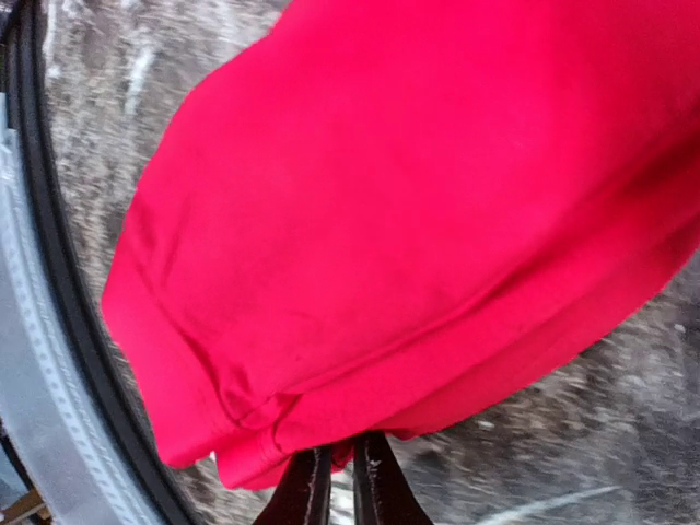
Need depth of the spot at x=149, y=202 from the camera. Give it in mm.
87
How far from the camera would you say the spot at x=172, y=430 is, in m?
0.087
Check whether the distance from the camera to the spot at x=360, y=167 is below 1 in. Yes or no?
No
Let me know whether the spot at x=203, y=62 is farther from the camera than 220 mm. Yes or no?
No
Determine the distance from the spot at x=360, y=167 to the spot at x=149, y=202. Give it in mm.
55
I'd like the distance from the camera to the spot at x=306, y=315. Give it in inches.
2.9
